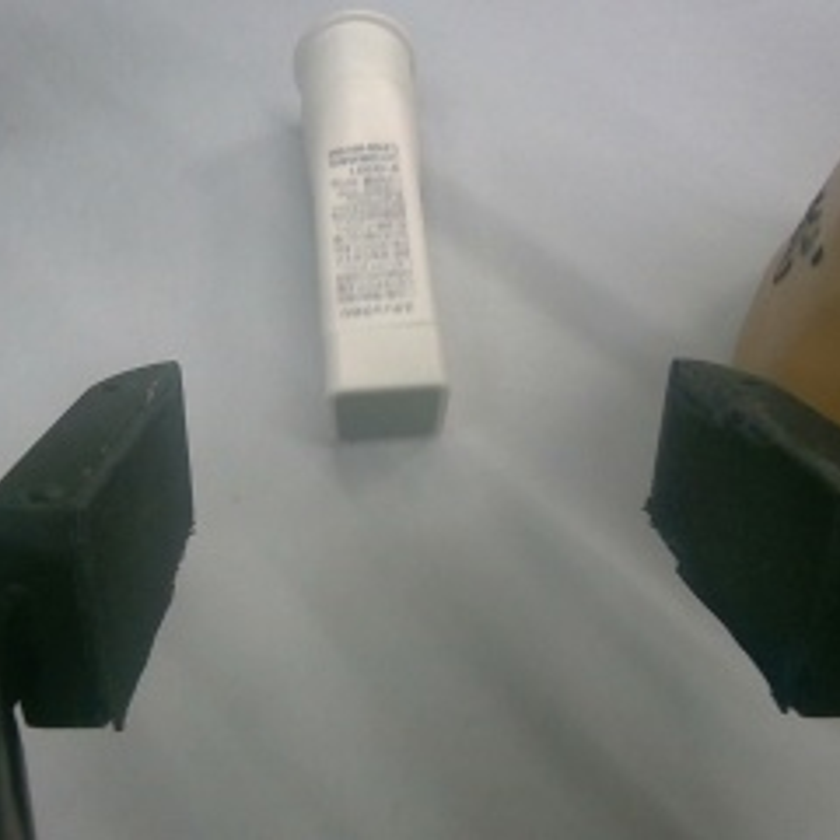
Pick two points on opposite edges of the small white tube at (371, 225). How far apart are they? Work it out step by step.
True span ≈ 1.8 cm
Opposite edges: (317, 231), (422, 220)
Span in the image = √((422 − 317)² + (231 − 220)²) = 106 px
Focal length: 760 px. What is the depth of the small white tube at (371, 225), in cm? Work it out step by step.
Depth = focal length × true span / span in the image = 760 × 1.8 / 106 = 12.9 cm
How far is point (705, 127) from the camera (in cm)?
17.6
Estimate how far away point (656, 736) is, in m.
0.111
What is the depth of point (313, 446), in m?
0.135
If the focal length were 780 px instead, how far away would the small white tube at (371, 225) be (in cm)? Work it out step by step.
Depth = focal length × true span / span in the image = 780 × 1.8 / 106 = 13.2 cm
